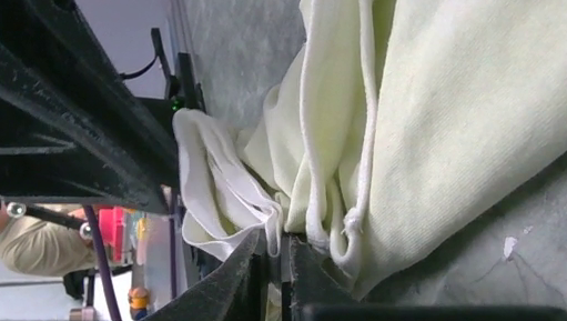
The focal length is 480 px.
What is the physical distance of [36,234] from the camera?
157.3 cm

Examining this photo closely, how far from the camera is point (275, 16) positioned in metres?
0.236

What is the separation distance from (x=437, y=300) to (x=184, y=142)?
0.101m

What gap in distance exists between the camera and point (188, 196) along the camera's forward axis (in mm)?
166

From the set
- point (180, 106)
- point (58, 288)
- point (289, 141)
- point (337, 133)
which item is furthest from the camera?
point (58, 288)

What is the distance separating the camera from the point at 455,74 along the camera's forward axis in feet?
0.287

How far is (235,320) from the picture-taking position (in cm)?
8.2

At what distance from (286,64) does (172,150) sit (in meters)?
0.071

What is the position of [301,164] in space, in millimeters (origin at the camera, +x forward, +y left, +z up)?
(144, -5, -1)

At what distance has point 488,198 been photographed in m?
0.086

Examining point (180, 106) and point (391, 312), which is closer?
point (391, 312)

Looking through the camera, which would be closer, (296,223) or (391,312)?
(391,312)

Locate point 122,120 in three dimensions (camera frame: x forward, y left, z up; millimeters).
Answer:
(171, 56, 14)

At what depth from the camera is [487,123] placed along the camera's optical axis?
0.266 feet

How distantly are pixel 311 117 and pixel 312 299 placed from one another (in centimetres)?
5.5

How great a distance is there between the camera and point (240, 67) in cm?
29.6

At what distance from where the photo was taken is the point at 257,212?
6.07 inches

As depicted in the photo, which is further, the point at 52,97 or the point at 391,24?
the point at 52,97

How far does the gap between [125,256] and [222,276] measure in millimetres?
1525

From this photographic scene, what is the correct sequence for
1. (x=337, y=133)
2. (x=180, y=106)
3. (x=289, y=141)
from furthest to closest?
(x=180, y=106) → (x=289, y=141) → (x=337, y=133)

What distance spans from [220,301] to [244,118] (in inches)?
7.89

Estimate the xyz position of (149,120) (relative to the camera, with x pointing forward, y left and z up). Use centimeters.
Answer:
(17.1, 4.7, 1.4)
